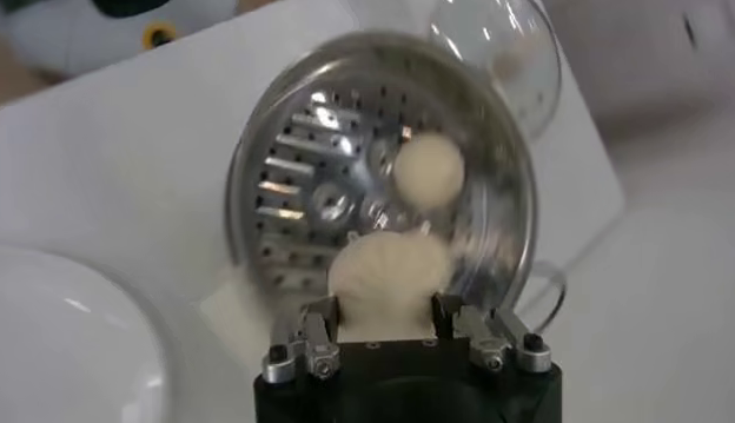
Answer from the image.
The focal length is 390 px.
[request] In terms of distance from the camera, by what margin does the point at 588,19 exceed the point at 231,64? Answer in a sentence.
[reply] My estimate is 442 mm.
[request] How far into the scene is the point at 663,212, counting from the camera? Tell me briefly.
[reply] 697 mm, roughly.
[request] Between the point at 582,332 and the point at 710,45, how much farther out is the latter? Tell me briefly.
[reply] Roughly 239 mm farther from the camera.
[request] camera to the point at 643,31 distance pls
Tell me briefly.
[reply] 855 mm.
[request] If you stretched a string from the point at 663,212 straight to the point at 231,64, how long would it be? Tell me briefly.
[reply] Straight line: 762 mm.
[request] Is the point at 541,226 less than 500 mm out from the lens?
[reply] No
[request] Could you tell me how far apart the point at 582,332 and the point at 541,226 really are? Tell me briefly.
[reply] Looks like 211 mm.
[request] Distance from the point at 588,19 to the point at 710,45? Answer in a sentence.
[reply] It's about 255 mm.
